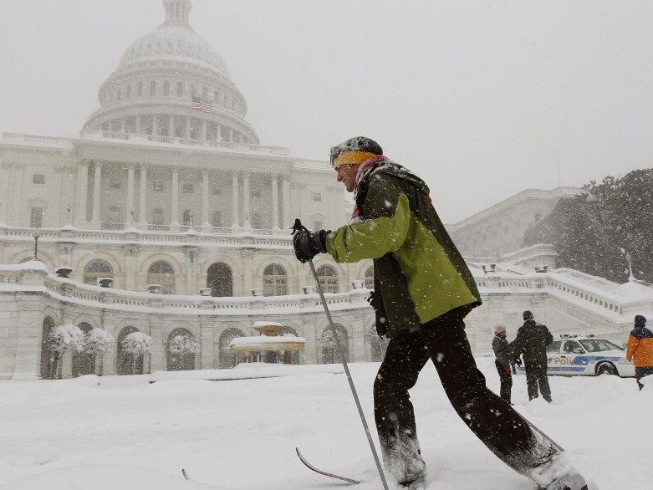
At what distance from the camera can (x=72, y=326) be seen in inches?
890

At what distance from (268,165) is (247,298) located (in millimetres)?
30249

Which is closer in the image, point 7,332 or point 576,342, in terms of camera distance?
point 576,342

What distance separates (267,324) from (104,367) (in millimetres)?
9254

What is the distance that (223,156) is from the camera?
57774 millimetres

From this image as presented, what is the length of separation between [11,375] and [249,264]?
67.6 feet

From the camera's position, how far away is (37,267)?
836 inches

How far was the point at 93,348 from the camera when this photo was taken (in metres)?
24.4

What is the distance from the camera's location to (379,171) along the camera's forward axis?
2.96 m

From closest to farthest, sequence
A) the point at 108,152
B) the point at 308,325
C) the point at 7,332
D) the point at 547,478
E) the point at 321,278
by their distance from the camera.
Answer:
the point at 547,478, the point at 7,332, the point at 308,325, the point at 321,278, the point at 108,152

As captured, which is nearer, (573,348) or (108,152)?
(573,348)

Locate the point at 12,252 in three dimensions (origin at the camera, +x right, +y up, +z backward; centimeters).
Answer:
(-2103, -48, -3504)

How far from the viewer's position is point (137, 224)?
46968 millimetres

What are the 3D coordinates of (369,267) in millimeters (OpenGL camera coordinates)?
(3450, -1862, -42365)

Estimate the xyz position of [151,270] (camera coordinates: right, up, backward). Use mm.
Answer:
(-12377, -1807, -37020)

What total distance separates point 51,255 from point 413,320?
38021 mm

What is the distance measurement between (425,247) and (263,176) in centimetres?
5783

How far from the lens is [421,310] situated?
9.09ft

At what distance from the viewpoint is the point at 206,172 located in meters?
57.7

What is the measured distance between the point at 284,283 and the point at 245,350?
1773 cm

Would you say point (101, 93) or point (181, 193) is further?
point (101, 93)

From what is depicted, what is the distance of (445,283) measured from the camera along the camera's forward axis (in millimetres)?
2791

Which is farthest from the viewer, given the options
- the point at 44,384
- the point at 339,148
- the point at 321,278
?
the point at 321,278
